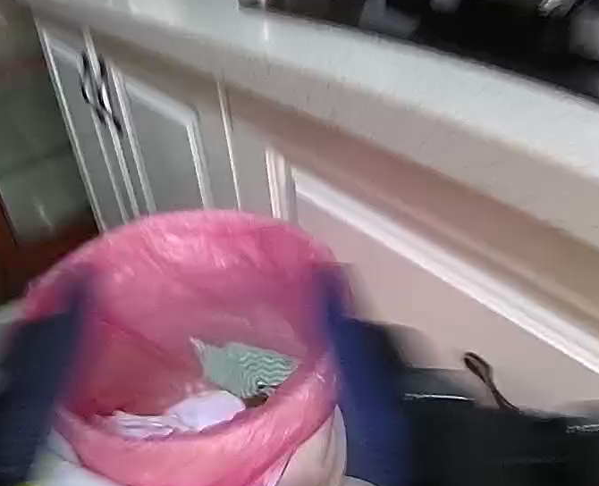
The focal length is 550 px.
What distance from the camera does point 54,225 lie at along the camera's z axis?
4.861 feet

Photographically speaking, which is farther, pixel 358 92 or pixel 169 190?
pixel 169 190

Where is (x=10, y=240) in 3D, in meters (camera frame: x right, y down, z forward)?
(-0.776, 0.015, 1.352)

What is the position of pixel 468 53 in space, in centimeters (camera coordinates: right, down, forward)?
(11.9, -12.3, 34.8)

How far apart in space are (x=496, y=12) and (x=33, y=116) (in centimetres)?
124.3

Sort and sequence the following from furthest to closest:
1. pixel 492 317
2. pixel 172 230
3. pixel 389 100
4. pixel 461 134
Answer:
pixel 172 230 > pixel 492 317 > pixel 389 100 > pixel 461 134

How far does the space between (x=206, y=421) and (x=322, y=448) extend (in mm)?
102

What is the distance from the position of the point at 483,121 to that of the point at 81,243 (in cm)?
140.8

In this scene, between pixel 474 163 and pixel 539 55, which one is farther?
pixel 539 55

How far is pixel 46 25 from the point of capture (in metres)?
0.94

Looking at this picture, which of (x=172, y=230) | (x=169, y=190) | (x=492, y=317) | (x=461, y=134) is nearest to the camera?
(x=461, y=134)

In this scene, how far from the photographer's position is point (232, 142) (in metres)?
0.57

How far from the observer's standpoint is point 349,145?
407 mm

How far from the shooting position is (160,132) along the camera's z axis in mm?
718

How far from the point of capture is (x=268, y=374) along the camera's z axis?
0.46m

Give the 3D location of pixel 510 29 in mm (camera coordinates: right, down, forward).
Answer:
(166, -152, 375)

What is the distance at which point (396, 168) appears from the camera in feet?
1.24

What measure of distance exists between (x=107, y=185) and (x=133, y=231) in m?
0.68

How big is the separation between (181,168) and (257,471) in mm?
482

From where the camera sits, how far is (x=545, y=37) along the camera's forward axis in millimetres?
357

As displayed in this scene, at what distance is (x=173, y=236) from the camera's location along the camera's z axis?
47.0 cm

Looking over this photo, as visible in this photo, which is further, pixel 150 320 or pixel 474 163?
pixel 150 320

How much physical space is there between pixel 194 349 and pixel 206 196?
22.5 centimetres
